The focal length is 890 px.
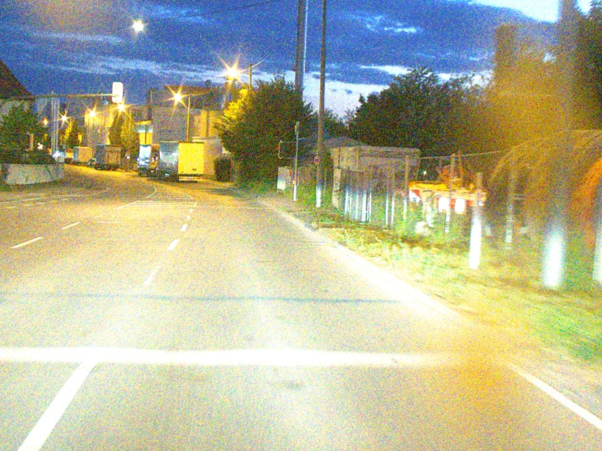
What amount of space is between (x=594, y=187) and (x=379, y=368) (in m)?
6.25

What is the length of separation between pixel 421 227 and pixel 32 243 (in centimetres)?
873

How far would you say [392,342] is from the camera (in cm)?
860

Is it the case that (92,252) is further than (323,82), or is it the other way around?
(323,82)

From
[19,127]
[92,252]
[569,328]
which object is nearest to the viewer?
[569,328]

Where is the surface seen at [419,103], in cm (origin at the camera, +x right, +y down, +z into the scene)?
(904, -894, 6844)

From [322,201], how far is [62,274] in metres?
28.2

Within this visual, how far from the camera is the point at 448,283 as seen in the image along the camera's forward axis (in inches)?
476

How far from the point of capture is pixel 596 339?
8.37 m

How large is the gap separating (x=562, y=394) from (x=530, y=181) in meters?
8.24

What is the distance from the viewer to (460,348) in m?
8.32

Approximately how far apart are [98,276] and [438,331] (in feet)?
19.8

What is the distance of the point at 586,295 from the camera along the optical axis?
1042 cm

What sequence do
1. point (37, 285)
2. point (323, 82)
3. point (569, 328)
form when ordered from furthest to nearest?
point (323, 82)
point (37, 285)
point (569, 328)

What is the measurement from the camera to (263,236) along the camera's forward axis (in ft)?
75.9

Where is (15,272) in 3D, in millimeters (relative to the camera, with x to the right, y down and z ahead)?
(-4346, 688, 13380)

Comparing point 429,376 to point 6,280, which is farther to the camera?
point 6,280

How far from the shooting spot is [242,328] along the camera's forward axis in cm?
902

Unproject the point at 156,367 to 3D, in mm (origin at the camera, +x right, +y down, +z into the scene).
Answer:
(-1146, 1074, 7049)

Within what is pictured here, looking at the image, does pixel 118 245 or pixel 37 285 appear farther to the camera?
pixel 118 245

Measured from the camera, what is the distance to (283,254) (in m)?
18.0

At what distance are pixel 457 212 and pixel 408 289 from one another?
5.69 meters

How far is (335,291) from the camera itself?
40.4 ft
